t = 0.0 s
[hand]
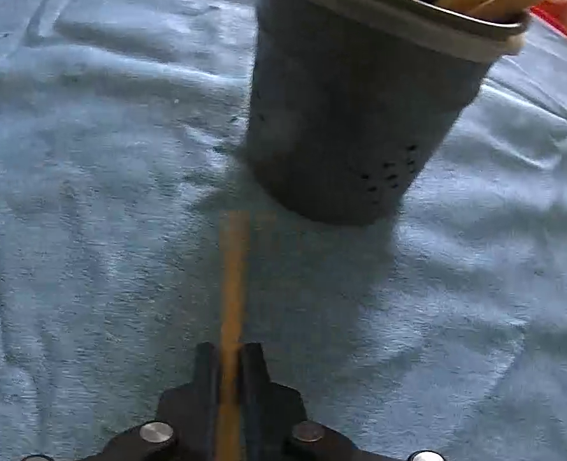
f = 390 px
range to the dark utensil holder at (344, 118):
10.7 cm
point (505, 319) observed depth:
14.8 cm
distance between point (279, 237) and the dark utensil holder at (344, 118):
5.9 cm
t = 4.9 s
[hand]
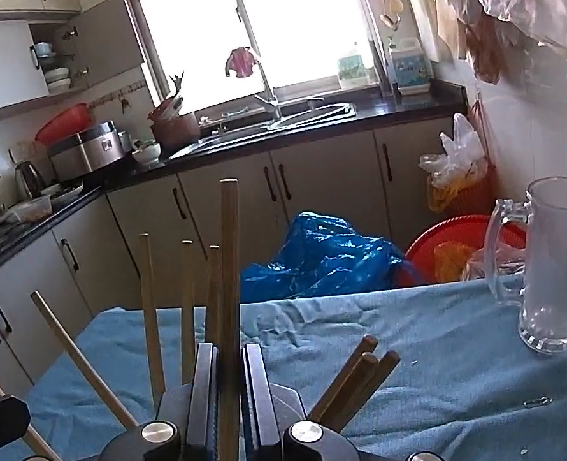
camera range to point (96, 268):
141.7 cm
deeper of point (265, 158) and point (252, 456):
point (265, 158)
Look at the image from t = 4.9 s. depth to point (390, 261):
70.6 cm
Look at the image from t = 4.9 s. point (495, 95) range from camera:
88.1 cm
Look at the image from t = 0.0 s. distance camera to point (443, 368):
13.4 cm
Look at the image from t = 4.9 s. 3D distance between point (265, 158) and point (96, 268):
78.6 cm
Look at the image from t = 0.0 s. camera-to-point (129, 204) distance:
14.9 cm
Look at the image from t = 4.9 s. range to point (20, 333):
99.1 cm
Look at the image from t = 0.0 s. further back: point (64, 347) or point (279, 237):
point (279, 237)
